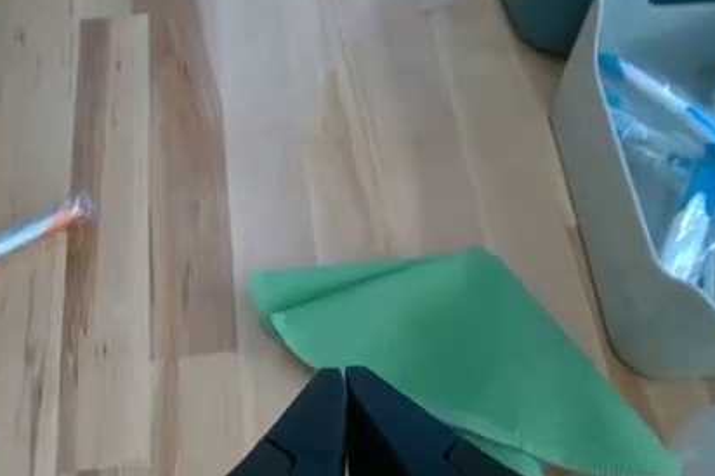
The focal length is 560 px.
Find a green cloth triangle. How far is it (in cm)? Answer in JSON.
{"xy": [438, 322], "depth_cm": 26.9}
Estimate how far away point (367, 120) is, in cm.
32.6
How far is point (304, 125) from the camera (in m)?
0.325
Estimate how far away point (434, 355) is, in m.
0.260
